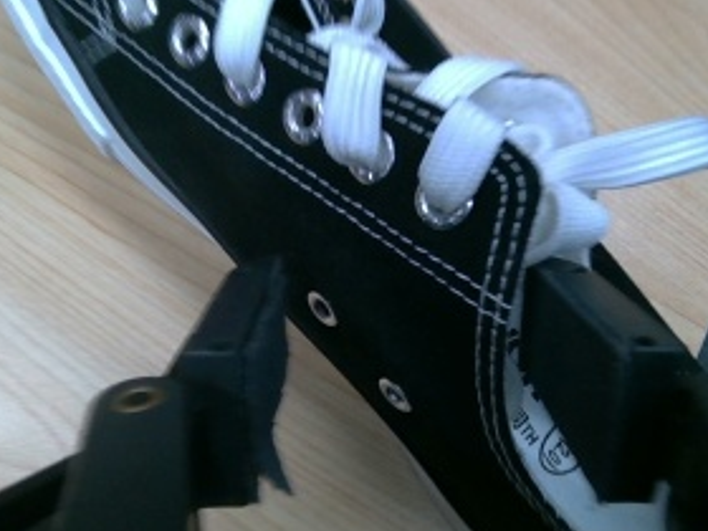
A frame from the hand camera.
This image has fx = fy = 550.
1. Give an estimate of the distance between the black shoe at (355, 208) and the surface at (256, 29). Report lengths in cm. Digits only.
3.2
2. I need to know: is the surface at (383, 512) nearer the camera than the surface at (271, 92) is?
No
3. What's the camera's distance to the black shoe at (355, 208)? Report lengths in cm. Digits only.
8.9
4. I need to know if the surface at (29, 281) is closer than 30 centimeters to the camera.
Yes
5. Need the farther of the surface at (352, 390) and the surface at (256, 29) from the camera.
surface at (352, 390)
